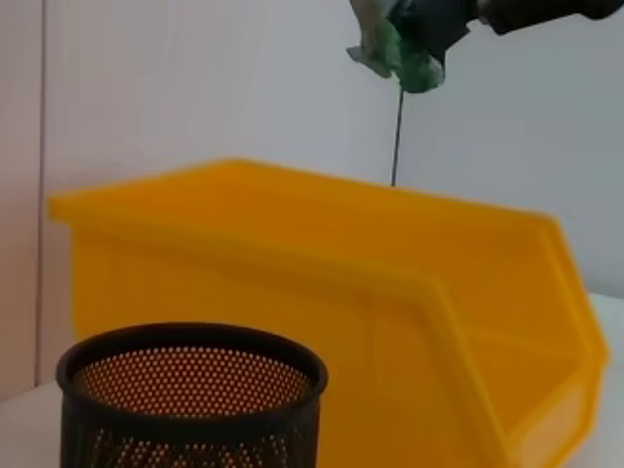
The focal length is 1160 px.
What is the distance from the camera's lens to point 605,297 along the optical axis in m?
0.814

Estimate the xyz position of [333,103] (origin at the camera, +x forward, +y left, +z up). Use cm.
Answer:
(82.1, -1.5, 9.2)

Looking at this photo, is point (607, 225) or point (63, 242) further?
point (607, 225)

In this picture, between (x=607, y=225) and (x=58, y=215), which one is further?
(x=607, y=225)

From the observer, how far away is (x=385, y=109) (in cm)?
89.6

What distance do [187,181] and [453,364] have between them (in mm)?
200

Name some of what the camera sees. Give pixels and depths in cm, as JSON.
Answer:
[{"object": "bin", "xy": [364, 345], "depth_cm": 43.1}]

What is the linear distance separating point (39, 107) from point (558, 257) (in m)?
0.256

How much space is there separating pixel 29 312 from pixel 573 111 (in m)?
0.440

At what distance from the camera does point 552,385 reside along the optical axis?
0.518 m

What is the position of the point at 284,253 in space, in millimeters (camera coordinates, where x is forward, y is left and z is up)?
(437, 10, -8)

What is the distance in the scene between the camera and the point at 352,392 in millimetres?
440

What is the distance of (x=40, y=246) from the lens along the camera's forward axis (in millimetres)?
588

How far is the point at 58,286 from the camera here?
1.977ft

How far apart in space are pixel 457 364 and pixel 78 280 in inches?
6.97

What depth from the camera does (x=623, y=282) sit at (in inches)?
33.22

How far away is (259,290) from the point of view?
44.9cm

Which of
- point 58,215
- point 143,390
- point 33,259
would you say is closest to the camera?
point 143,390
